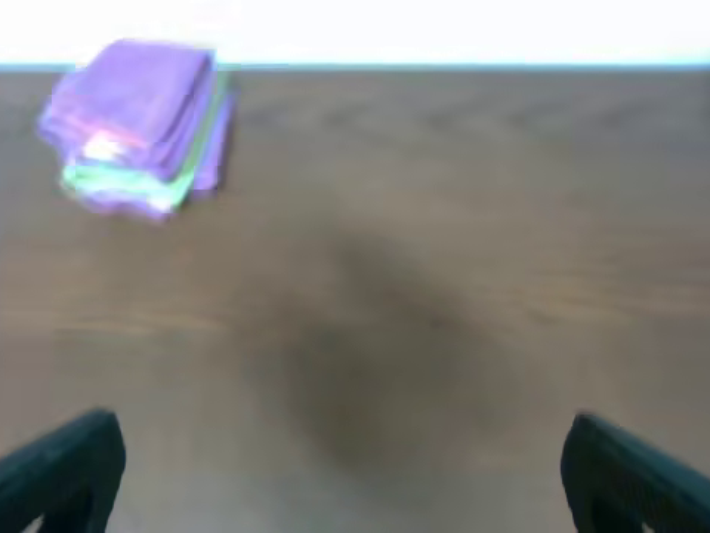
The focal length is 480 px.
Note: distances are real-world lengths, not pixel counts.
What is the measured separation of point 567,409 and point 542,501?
0.071m

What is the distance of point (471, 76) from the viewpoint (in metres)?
0.579

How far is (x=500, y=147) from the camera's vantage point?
0.516 metres

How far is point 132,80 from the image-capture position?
1.290ft

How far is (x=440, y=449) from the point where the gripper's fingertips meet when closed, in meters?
0.273

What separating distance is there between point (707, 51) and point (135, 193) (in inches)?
27.71

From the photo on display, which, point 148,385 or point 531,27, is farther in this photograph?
point 531,27

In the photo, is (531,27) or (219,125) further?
(531,27)

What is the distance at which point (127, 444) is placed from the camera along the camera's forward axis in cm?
33.0

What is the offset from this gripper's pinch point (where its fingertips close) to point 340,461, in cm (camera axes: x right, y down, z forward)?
(-0.6, 10.1, 23.8)

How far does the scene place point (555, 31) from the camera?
0.589 m

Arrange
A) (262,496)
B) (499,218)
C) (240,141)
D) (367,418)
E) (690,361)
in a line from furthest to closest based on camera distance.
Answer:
(240,141), (499,218), (690,361), (367,418), (262,496)

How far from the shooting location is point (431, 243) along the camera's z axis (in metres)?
0.440

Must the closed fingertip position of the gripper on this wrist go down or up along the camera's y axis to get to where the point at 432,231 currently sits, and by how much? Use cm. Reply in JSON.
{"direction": "up", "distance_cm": 6.6}

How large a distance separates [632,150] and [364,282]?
13.45 inches

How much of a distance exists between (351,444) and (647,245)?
333mm

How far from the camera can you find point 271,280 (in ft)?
1.341

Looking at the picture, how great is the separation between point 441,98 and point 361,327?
1.006ft

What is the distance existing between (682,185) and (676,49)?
0.759ft

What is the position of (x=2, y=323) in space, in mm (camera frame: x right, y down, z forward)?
(-283, 46, 371)

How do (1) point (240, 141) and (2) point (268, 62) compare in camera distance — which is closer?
(1) point (240, 141)

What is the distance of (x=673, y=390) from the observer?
1.241 feet

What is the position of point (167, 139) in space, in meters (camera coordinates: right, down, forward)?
(-0.153, -0.103, 0.387)

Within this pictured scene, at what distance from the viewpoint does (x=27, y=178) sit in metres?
0.452

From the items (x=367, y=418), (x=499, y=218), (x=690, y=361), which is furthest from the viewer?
(x=499, y=218)

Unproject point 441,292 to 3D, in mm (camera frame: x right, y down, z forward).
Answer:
(73, 22, 413)

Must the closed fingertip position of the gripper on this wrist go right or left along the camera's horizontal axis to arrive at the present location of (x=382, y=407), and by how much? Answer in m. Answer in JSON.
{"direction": "right", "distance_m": 0.024}
